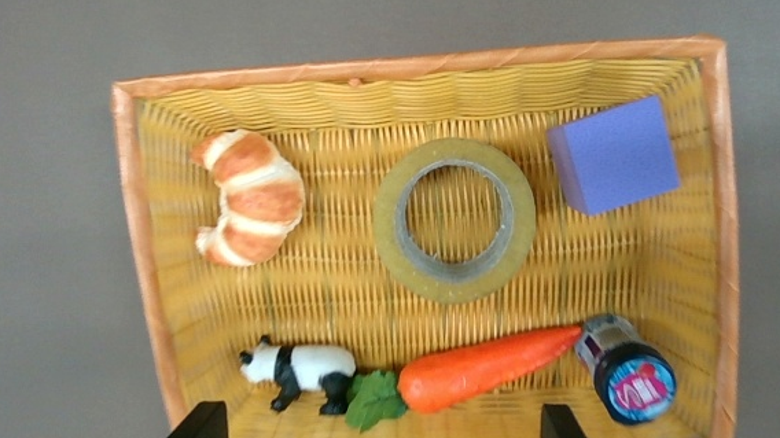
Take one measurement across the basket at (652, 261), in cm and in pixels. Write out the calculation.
True size: about 40.0 cm
Opposite edges: (140, 284), (736, 247)
Apparent size = sqrt((736 - 140)^2 + (284 - 247)^2) = 597 px
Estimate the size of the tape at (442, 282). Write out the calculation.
True size: about 11.1 cm
Opposite edges: (454, 139), (454, 302)
Apparent size = 302 - 139 = 163 px
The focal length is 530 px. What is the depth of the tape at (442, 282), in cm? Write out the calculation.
Distance = focal length * true size / apparent size = 530 * 11.1 / 163 = 36.1 cm
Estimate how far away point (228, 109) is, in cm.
37.7
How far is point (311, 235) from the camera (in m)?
0.417
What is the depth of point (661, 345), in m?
0.402
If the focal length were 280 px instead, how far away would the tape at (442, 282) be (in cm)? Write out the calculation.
Distance = focal length * true size / apparent size = 280 * 11.1 / 163 = 19.1 cm
